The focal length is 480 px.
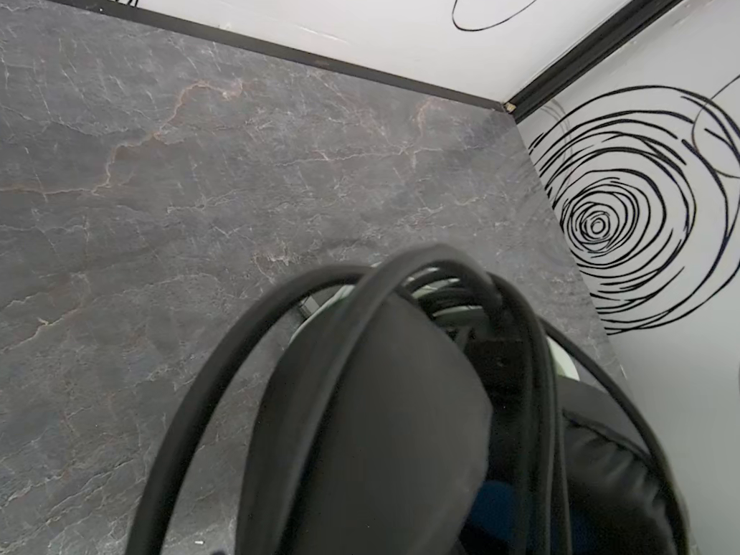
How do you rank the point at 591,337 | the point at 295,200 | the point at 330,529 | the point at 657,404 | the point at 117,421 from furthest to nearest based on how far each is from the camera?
the point at 657,404, the point at 591,337, the point at 295,200, the point at 117,421, the point at 330,529

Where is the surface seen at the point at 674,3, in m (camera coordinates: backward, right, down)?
(-0.740, 0.365, -0.321)

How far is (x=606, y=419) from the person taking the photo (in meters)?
0.181

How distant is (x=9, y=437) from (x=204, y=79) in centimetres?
33.5

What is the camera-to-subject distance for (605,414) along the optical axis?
0.182m

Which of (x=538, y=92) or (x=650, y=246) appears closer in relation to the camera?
(x=650, y=246)

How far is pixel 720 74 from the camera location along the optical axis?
71.8cm

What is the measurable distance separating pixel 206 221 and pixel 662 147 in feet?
2.097

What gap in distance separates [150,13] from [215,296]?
285 mm

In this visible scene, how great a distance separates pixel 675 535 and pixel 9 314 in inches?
12.95

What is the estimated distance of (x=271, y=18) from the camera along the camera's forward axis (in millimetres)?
529

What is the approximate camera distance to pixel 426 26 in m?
0.642

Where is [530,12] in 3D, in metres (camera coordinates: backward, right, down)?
(-0.696, 0.189, -0.314)

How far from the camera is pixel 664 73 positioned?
2.484 feet

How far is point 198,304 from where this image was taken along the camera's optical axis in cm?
34.5

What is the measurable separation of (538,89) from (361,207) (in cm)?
46.0

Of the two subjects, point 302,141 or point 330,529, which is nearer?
point 330,529

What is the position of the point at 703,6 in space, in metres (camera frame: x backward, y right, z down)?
(-0.731, 0.390, -0.311)

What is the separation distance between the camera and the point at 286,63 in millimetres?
523

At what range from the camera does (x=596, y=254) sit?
81.0cm

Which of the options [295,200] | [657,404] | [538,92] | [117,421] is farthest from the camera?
[538,92]

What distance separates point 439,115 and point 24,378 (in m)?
0.585

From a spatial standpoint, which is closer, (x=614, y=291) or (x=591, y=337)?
(x=591, y=337)
